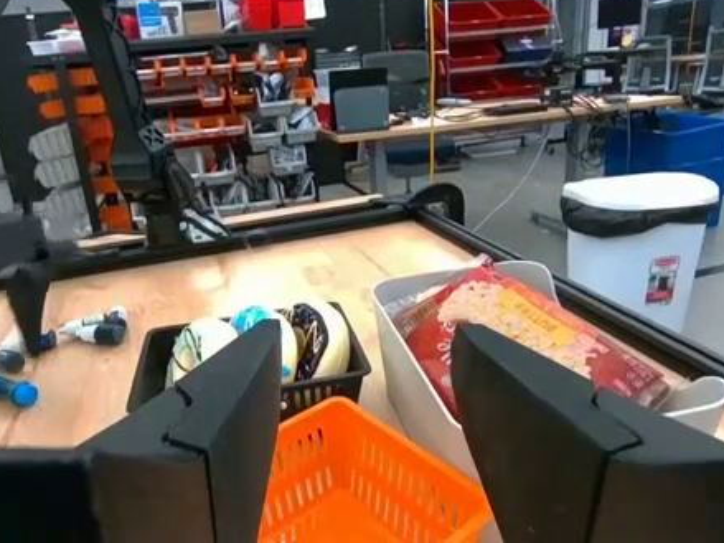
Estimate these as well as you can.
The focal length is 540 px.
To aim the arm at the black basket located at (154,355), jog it 12.8 cm left and 15.3 cm down.
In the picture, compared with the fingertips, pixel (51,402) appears lower.
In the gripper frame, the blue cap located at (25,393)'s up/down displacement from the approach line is 19.7 cm down.
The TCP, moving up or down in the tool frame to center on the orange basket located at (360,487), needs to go 16.7 cm down.
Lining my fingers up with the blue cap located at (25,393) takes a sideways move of 23.8 cm left.
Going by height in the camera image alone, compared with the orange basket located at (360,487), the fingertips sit higher.
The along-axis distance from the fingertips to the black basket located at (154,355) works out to 24.2 cm.
